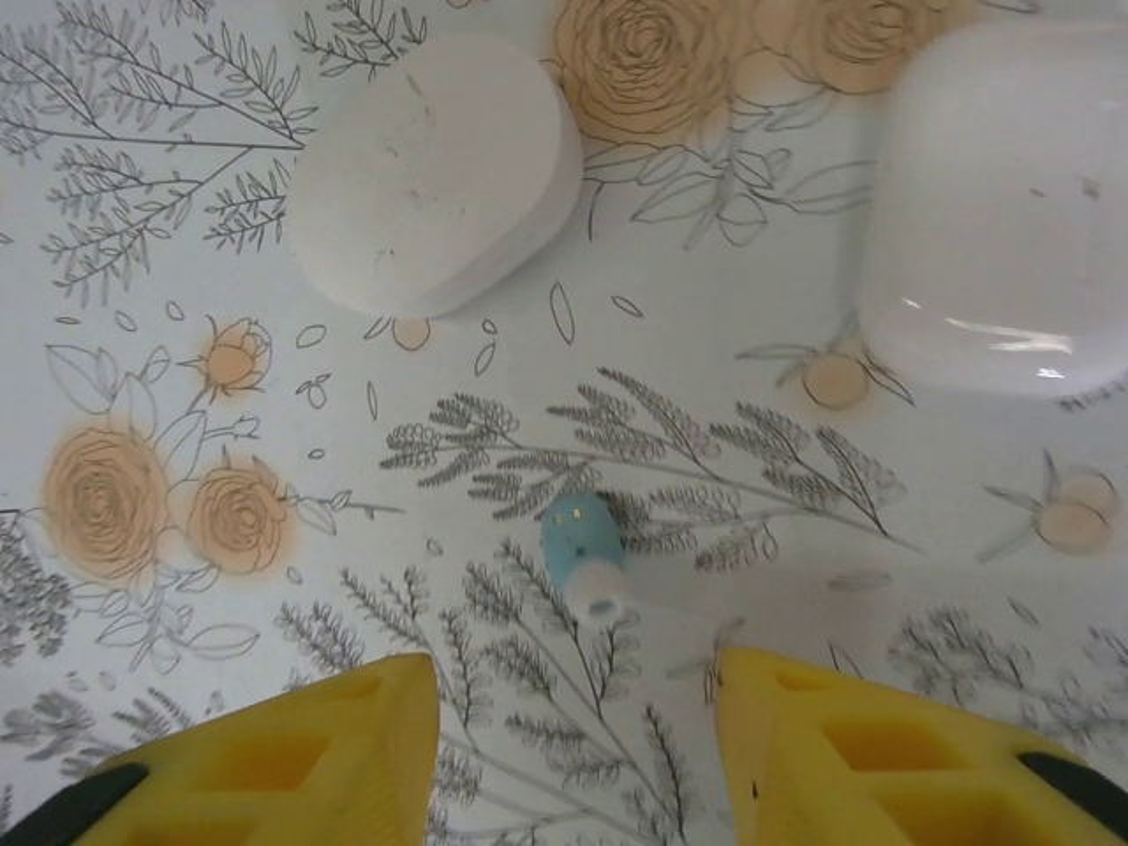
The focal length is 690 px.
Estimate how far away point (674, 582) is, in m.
0.14
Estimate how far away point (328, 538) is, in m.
0.16
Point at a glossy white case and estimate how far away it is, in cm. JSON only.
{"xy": [996, 203], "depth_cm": 10.6}
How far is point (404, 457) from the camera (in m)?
0.15
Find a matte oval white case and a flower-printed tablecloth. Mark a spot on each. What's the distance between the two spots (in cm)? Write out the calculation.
Matte oval white case: pixel (432, 168), depth ≈ 12.3 cm
Flower-printed tablecloth: pixel (177, 353), depth ≈ 17.0 cm
Difference in the image plane ≈ 7.8 cm
Depth difference = 17.0 - 12.3 = 4.7 cm
Total distance = sqrt(difference in the image plane^2 + depth difference^2) = sqrt(7.8^2 + 4.7^2) = 9.1 cm
